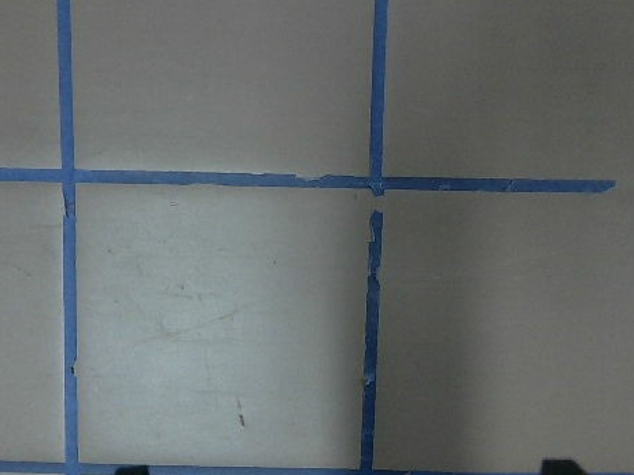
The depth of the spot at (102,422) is 506 mm.
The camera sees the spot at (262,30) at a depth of 480 mm.
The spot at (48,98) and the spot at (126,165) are 77 mm apart.
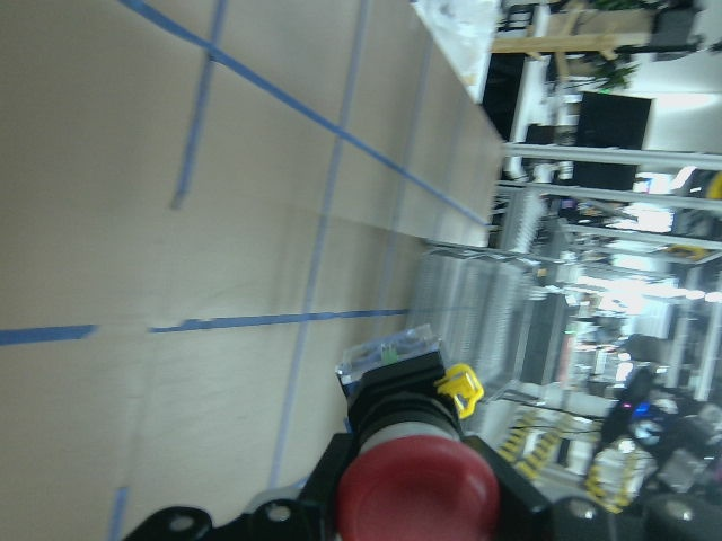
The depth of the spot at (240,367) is 563 mm.
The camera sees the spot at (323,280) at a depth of 694 mm.
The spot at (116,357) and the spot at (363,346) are 300 mm apart.
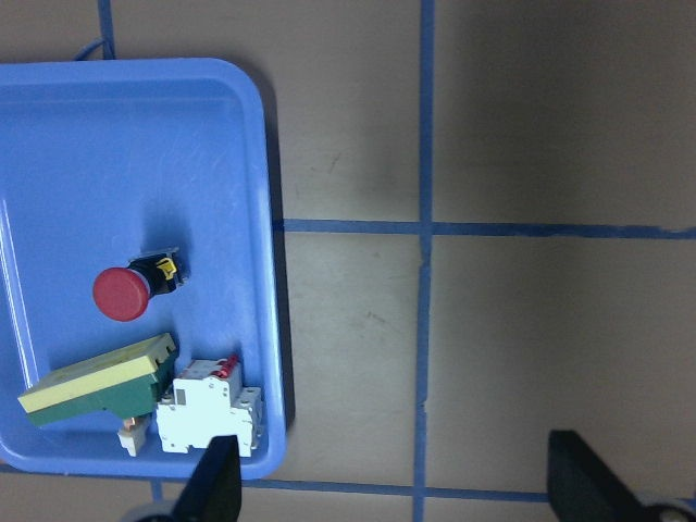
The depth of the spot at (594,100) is 363 mm.
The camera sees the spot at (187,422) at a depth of 407 mm.
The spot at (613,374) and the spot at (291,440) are 278 mm apart.
